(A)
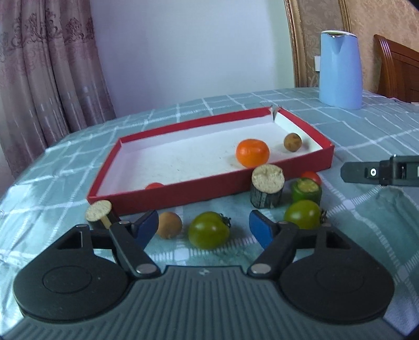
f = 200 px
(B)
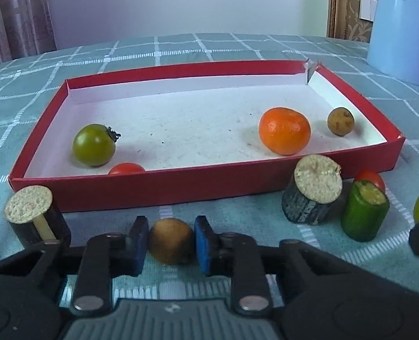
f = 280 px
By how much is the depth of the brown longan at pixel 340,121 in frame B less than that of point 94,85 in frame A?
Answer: 85.9 centimeters.
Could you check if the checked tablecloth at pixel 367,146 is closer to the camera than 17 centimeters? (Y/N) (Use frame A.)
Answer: N.
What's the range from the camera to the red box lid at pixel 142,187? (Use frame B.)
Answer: 17.1 centimeters.
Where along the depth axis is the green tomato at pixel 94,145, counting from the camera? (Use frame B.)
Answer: 20.0 centimeters.
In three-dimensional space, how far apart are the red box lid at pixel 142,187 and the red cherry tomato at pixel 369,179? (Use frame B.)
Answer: 15.8 centimeters.
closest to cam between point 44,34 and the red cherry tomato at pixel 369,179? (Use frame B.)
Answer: The red cherry tomato at pixel 369,179.
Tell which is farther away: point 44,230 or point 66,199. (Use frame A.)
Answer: Point 66,199.
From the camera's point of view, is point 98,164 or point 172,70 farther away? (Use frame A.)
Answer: Point 172,70.
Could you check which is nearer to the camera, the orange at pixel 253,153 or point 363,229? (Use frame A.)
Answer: Point 363,229.
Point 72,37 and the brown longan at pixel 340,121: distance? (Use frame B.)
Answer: 125.9 centimeters.
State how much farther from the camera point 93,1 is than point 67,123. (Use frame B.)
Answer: 71.3 centimeters.
